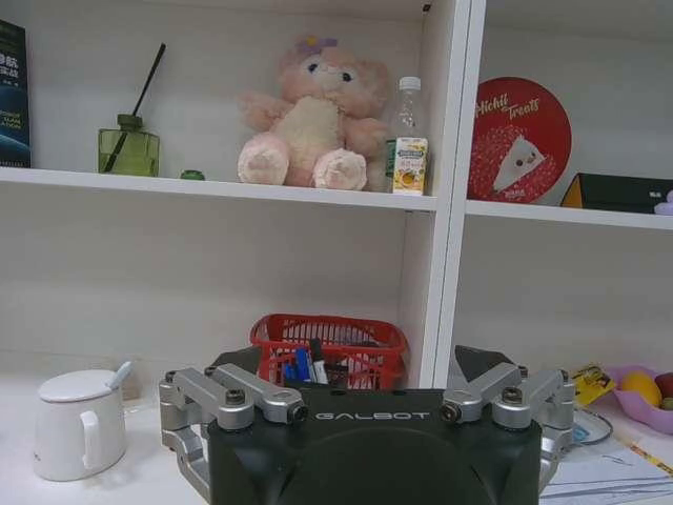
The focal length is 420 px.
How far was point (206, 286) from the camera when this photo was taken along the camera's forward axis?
2.592 feet

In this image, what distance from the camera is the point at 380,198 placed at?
0.534m

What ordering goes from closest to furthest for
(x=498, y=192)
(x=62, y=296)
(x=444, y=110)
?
(x=444, y=110) < (x=498, y=192) < (x=62, y=296)

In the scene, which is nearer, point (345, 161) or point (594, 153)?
point (345, 161)

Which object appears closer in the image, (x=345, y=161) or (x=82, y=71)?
(x=345, y=161)

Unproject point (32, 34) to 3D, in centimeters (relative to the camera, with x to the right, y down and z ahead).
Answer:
(-54.3, -40.0, 73.3)

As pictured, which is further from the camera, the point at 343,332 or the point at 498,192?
the point at 343,332

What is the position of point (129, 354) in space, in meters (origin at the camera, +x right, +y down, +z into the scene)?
(-0.405, 0.185, 0.804)

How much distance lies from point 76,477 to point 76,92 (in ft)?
2.120

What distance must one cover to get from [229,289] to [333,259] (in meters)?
0.207

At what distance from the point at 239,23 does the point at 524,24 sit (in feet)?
1.634

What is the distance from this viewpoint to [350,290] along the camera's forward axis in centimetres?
79.2

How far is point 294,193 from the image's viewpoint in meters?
0.533

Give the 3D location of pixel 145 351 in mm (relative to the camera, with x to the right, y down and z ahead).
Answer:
(-374, 181, 804)

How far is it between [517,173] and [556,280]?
0.241m

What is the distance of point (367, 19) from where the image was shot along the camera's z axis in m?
0.730

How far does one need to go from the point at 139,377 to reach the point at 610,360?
891 millimetres

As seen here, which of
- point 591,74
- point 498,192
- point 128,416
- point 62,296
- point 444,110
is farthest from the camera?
point 62,296

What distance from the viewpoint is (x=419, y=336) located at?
59.5 cm

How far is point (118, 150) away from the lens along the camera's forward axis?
0.724 meters

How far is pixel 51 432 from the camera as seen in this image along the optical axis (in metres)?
0.444

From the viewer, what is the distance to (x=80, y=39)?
736 millimetres

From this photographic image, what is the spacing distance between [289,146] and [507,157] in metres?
0.361
